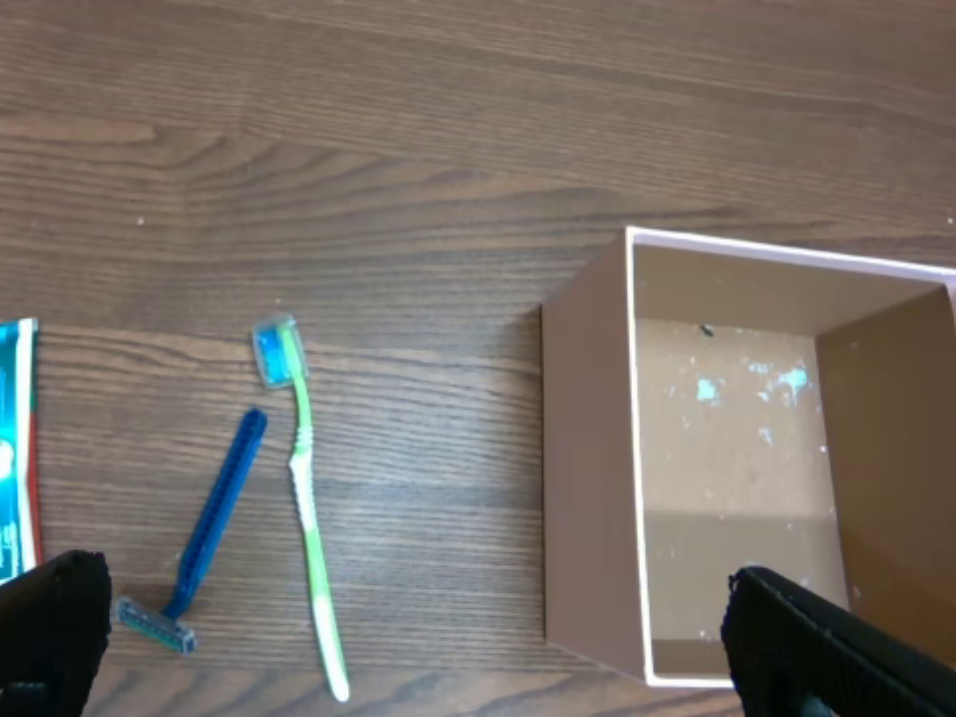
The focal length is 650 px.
- To place a cup beside the toothbrush located at (277, 339) on the side away from the toothpaste tube located at (2, 345), should it go left or right of the toothbrush located at (277, 339) in the image?
- Right.
- A point one quarter of the way from the toothpaste tube located at (2, 345) toward the toothbrush located at (277, 339) lies on which side of the toothpaste tube located at (2, 345), right or left?
- Right.
